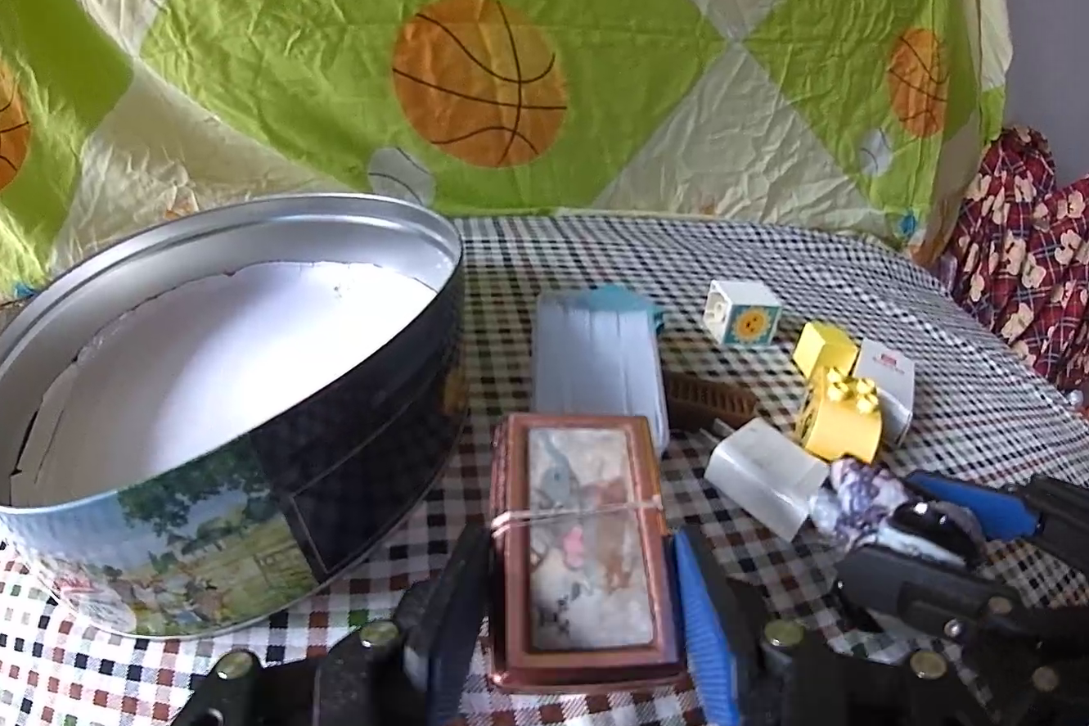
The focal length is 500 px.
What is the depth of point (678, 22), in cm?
35.2
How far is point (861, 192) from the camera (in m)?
0.526
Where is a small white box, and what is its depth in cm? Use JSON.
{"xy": [879, 364], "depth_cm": 26.5}
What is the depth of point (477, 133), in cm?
37.9
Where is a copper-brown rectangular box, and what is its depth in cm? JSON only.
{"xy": [584, 615], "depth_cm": 10.2}
